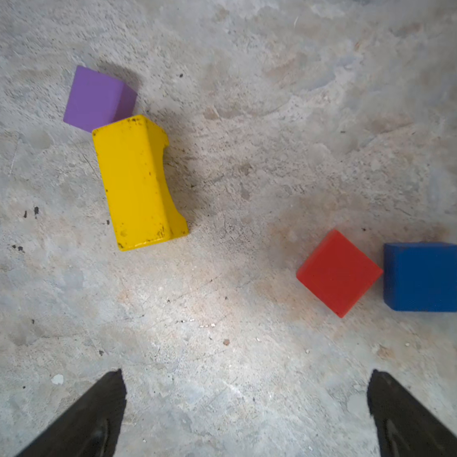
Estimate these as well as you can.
Q1. Would cropping away the right half of this picture keep the red cube near column 338, row 272 in view?
A1. No.

Q2. After mirroring the image top-to-bottom, which would appear higher, the red cube near column 338, row 272 or the yellow brick near column 129, row 142?
A2. The red cube.

Q3. Which way should the wrist camera pan, left or right, to bring the red cube near column 338, row 272 to the middle of the image?
A3. Right.

